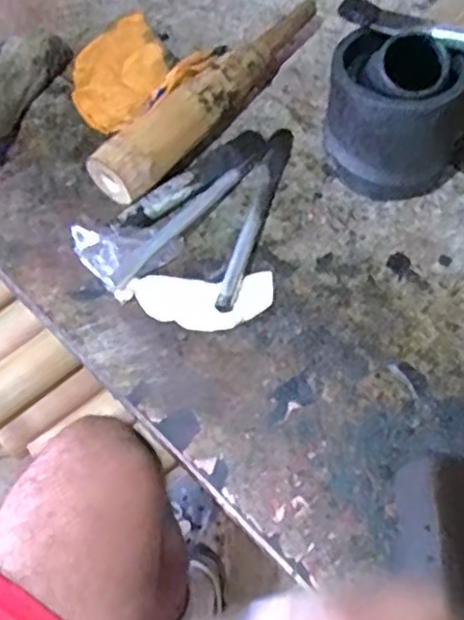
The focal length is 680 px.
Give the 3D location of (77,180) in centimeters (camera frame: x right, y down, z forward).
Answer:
(-13.3, -11.2, 59.5)

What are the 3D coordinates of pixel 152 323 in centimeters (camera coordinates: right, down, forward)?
(-5.9, 1.0, 51.5)

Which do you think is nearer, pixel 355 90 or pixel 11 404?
pixel 355 90

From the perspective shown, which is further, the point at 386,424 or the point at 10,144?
the point at 10,144

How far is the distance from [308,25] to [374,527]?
0.476 m

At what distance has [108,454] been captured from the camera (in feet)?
1.638

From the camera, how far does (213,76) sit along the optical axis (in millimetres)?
582

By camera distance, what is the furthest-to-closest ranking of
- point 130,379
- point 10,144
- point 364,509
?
point 10,144, point 130,379, point 364,509

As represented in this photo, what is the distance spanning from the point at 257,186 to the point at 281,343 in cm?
14.6

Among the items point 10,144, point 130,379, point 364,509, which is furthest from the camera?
point 10,144

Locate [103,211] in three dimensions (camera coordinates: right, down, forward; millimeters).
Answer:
(-107, -82, 573)

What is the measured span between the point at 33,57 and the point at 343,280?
0.354 metres

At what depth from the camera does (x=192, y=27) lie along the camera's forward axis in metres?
0.679

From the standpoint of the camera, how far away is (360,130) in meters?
0.497

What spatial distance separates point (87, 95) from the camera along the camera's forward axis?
0.637 metres

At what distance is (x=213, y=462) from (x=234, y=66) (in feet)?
1.127

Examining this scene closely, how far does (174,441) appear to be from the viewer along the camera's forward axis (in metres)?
0.469

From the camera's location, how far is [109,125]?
618 mm

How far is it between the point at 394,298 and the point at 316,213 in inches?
3.94

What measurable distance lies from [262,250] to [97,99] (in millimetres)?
232

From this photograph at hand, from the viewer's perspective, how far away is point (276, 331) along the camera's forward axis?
503mm

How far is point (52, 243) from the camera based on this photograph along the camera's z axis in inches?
21.83

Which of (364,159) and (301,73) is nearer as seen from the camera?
(364,159)
